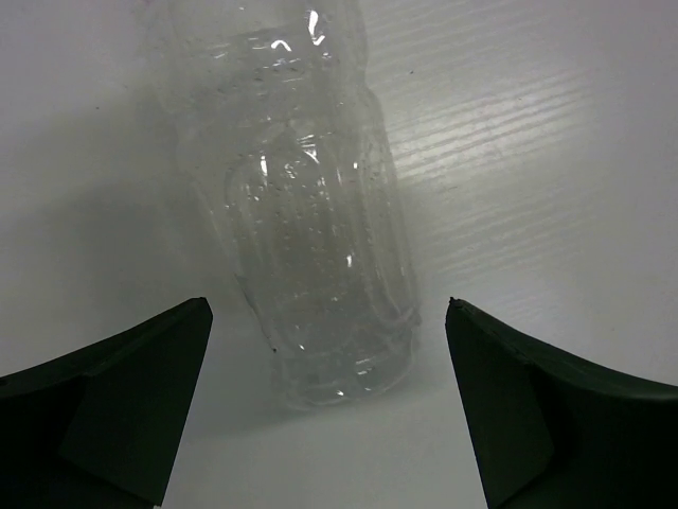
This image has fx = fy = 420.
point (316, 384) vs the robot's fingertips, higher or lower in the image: lower
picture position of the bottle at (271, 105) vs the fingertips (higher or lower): higher
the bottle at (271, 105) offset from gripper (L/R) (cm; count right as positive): -2
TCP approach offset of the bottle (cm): 6
